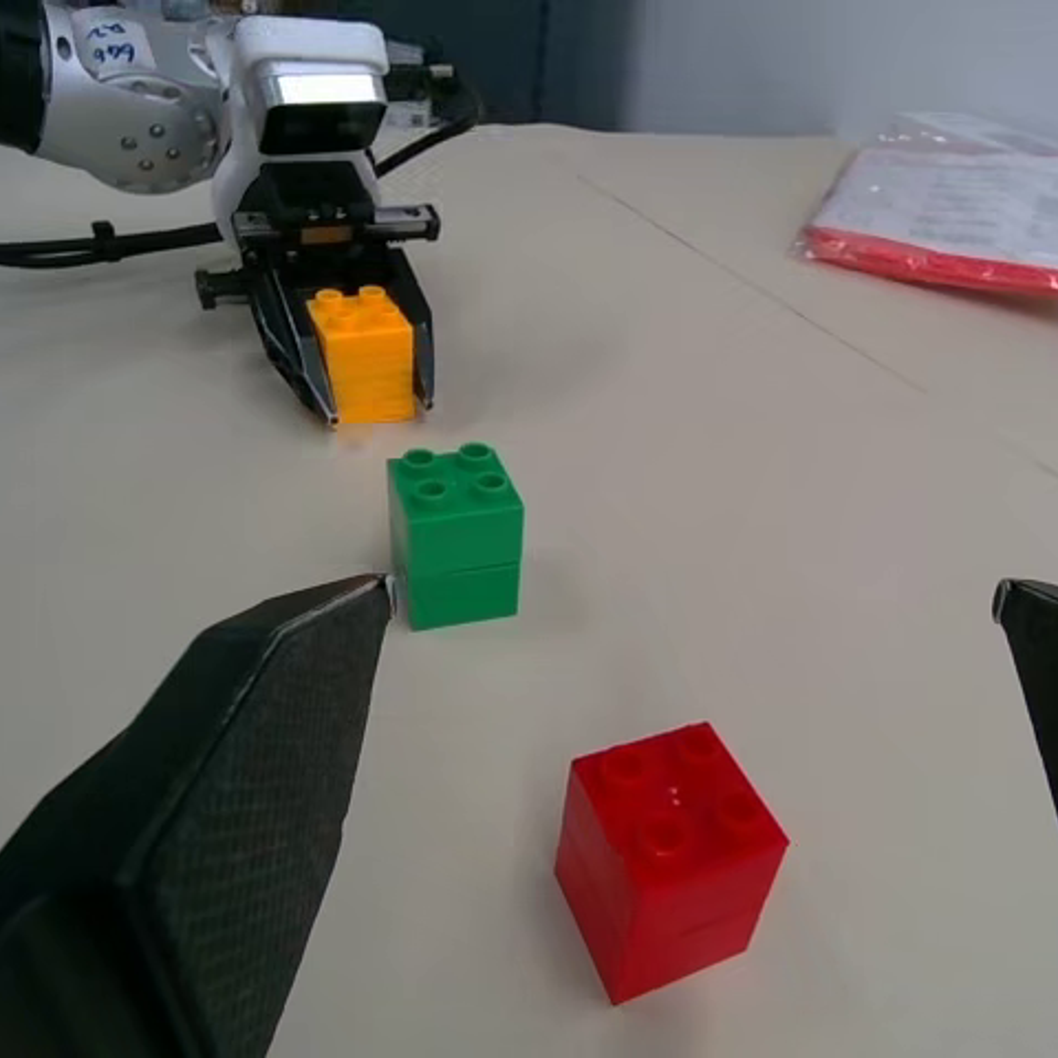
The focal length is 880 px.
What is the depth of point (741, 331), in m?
0.45
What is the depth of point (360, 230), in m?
0.33
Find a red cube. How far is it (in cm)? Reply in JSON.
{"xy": [673, 858], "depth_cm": 15.5}
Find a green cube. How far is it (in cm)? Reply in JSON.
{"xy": [457, 536], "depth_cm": 22.7}
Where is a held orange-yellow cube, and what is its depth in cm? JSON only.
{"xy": [366, 351], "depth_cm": 31.1}
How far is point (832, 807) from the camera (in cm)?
21.0
